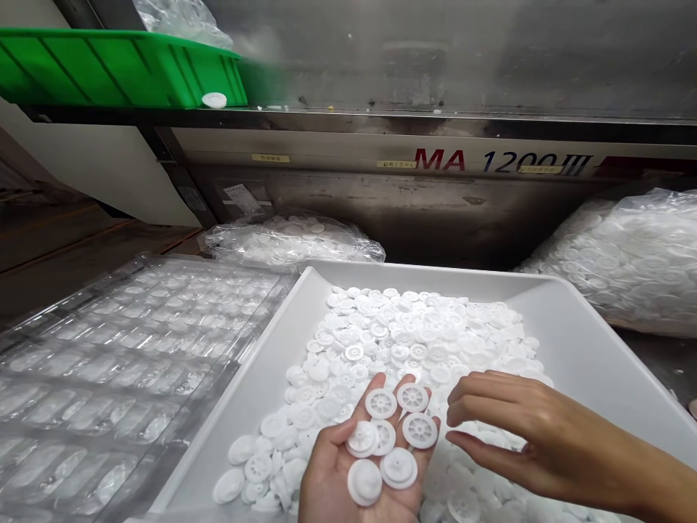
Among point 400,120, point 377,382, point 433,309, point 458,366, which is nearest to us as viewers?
point 377,382

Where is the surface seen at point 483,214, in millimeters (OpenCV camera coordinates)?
(306, -141, 498)

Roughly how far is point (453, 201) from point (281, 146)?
0.373 meters

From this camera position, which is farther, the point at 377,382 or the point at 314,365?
the point at 314,365

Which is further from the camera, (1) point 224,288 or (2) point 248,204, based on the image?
(2) point 248,204

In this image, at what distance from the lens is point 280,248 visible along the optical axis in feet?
1.554

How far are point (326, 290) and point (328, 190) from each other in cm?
28.1

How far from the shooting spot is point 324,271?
0.470 m

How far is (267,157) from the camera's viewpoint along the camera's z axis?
47.0cm

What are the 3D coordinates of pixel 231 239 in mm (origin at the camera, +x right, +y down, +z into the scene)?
(-220, -57, 469)

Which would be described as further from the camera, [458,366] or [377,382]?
[458,366]

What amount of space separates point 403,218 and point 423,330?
34.2 centimetres

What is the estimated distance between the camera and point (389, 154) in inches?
17.32

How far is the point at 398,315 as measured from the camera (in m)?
0.392

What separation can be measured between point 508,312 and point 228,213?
675 mm

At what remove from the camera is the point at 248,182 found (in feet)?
1.713

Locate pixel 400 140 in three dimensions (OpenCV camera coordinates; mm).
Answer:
(98, -303, 429)

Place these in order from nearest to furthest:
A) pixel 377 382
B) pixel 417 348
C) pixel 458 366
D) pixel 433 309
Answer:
pixel 377 382
pixel 458 366
pixel 417 348
pixel 433 309

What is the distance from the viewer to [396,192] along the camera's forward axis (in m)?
0.484

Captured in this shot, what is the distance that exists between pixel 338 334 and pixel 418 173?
0.422 metres

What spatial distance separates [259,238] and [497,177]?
499mm

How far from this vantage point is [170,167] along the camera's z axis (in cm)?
53.1

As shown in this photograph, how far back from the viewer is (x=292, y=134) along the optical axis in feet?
1.463
